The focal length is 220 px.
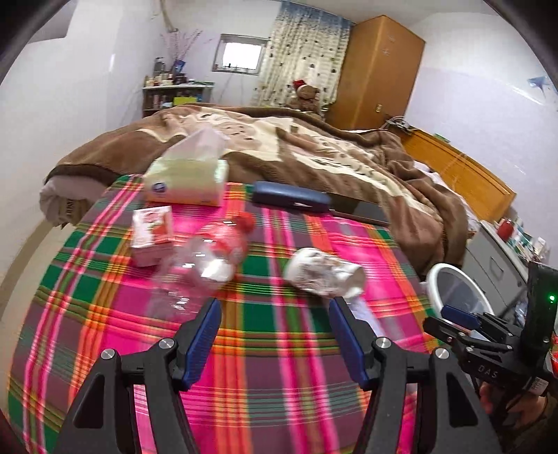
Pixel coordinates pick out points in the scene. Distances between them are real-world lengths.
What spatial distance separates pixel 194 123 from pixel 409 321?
3.743ft

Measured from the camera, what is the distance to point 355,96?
1653 millimetres

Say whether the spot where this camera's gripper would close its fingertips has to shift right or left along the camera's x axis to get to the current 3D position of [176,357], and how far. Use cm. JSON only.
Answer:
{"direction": "left", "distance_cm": 3.9}

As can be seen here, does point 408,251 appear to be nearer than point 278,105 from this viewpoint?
Yes

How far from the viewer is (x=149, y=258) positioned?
0.723 feet

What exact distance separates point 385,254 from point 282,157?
442mm

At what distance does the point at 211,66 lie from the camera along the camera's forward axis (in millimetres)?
1785

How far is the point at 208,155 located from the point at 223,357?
0.983ft

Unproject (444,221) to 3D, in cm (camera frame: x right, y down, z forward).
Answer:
(73.6, -10.6, 73.1)

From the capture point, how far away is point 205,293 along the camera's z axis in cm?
18.0

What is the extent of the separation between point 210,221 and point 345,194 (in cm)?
45.9

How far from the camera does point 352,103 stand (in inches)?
67.22

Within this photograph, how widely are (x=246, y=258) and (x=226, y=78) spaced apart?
8.660 feet

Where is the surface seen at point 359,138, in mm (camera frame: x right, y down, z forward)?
(628, -815, 1402)

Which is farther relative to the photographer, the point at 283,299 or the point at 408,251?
the point at 408,251

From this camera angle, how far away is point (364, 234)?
1.263 ft

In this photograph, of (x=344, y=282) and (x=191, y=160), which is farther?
(x=191, y=160)

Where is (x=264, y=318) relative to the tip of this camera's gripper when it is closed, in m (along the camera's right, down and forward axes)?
(-0.012, 0.043, 0.087)

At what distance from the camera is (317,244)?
331mm

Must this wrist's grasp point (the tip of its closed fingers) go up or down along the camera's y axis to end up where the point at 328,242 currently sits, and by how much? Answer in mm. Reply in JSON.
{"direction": "up", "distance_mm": 39}

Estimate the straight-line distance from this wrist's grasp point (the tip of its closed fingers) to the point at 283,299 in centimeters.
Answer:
11.5

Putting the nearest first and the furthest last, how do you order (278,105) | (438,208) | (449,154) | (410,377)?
(410,377) → (438,208) → (449,154) → (278,105)

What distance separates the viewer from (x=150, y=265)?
0.741 feet

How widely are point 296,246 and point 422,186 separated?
3.079 feet

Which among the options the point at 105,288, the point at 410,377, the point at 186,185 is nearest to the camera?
the point at 410,377

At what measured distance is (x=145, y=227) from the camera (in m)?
0.228

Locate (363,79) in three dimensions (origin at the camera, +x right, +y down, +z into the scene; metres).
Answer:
(0.829, -1.588, 1.480)
